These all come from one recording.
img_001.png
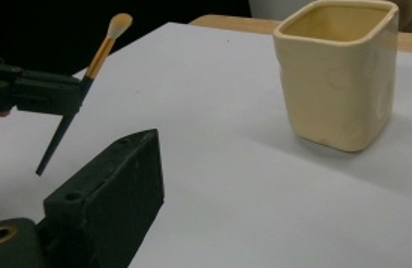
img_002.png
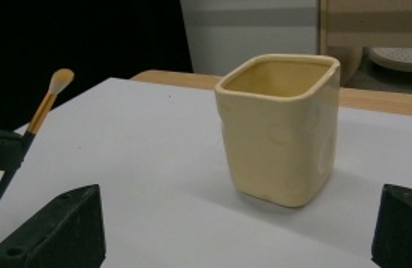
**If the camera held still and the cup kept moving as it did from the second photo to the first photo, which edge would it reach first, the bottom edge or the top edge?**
The top edge

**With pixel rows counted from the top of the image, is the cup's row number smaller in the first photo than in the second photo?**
Yes

